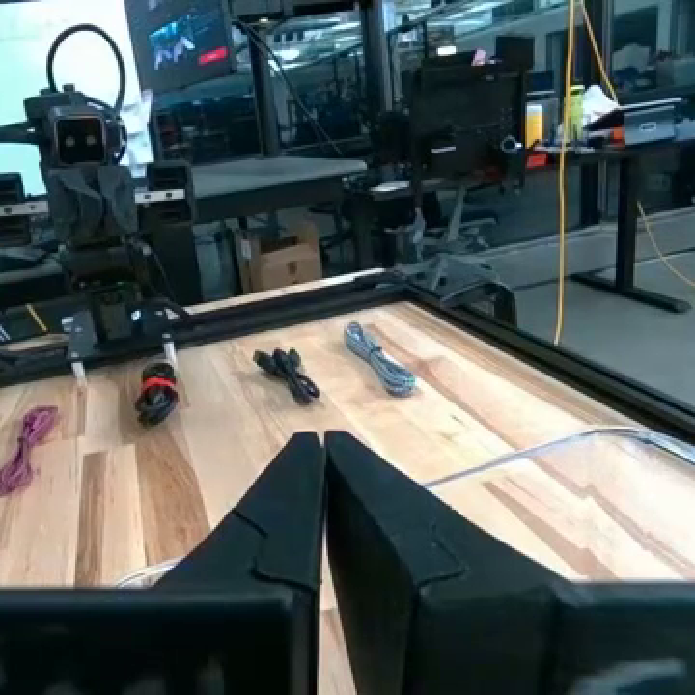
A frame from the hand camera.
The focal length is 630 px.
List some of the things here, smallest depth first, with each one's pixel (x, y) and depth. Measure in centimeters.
gray cable bundle: [398, 381], 55.7 cm
black cable bundle: [157, 398], 56.4 cm
black cable bundle: [286, 367], 61.2 cm
yellow bottle: [535, 112], 247.6 cm
cardboard box: [263, 265], 333.5 cm

